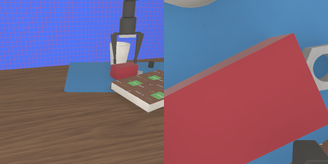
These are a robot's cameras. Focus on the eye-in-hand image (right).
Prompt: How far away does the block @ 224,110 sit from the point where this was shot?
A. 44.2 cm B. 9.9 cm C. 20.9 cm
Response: B

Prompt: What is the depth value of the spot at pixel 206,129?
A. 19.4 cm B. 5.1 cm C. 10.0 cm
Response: C

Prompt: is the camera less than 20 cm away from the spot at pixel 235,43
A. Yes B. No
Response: A

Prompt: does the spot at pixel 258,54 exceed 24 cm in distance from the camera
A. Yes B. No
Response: B

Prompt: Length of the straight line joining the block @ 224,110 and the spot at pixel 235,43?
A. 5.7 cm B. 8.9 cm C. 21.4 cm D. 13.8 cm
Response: A

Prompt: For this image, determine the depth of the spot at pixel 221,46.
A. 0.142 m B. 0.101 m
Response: A

